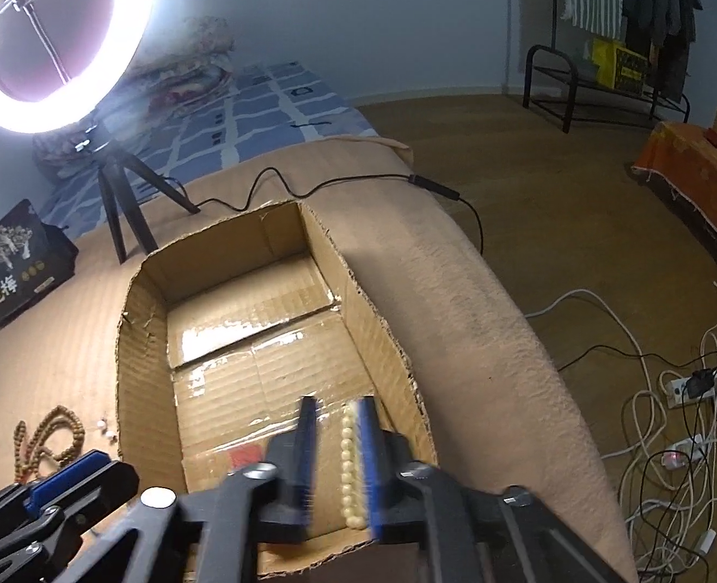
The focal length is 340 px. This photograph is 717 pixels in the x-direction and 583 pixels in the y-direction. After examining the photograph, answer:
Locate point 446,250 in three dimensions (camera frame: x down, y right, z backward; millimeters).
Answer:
(-41, 87, -321)

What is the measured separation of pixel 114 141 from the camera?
0.874ft

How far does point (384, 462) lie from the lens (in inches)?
3.12

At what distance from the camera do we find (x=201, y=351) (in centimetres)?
25.7

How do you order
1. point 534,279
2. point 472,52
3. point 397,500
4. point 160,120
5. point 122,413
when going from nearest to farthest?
point 397,500
point 122,413
point 534,279
point 160,120
point 472,52

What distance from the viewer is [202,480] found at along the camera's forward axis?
18.8cm

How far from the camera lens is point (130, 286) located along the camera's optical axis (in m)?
0.239

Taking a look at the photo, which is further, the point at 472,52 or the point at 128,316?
the point at 472,52

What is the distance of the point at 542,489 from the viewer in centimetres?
17.2

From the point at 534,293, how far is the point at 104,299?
2.577 ft

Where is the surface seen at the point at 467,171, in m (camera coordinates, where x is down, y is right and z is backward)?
(-0.399, 0.362, -1.018)

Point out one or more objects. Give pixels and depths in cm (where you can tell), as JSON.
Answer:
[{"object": "cream bead bracelet", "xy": [347, 469]}, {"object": "ring light", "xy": [50, 39]}, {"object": "box", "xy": [143, 350], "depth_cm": 22.6}]

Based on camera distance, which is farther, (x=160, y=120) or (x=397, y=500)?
(x=160, y=120)

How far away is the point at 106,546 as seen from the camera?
0.039 m

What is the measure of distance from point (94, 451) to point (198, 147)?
0.683 metres

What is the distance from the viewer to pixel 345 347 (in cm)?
25.1

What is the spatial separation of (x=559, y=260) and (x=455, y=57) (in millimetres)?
1330

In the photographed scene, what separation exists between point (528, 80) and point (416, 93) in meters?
0.602
